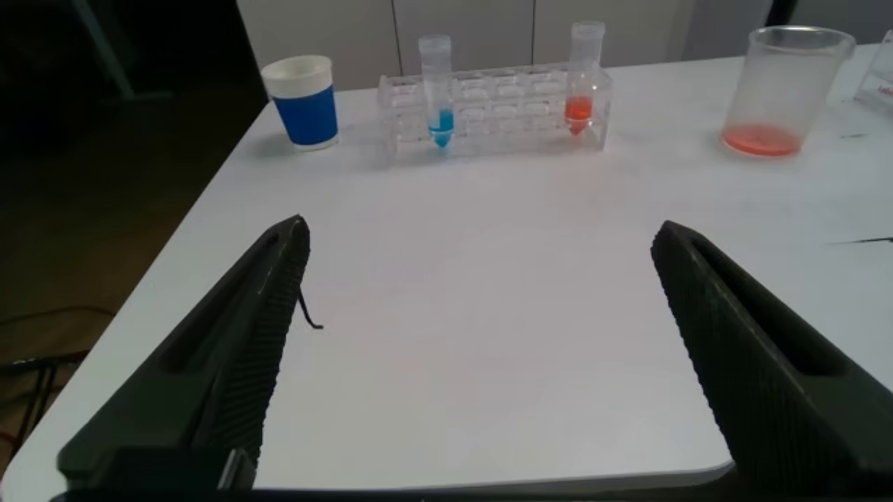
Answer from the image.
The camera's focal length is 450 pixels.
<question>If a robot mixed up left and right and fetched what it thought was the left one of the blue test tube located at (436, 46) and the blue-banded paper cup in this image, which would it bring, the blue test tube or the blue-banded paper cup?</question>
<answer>the blue test tube</answer>
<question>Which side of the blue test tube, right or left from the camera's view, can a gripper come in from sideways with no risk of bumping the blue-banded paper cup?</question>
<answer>right</answer>
